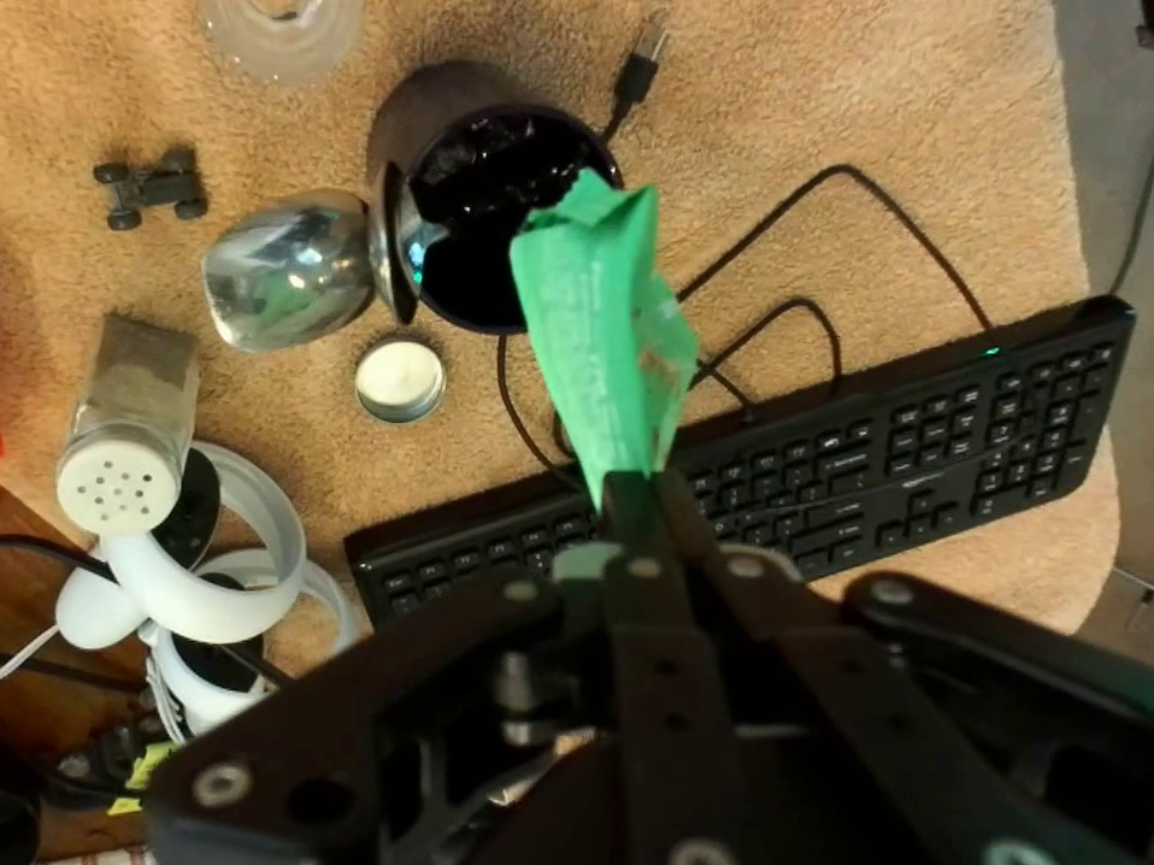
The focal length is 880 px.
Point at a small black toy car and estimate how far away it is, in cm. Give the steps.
Location: (163, 184)
Edges: (113, 199), (199, 180)
Apparent span = sqrt((199 - 113)^2 + (199 - 180)^2) = 88 px
Actual span: about 3.5 cm
Depth = focal length * actual span / apparent span = 880 * 3.5 / 88 = 35.0 cm
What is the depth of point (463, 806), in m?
0.113
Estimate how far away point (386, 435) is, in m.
0.441
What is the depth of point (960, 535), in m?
0.575
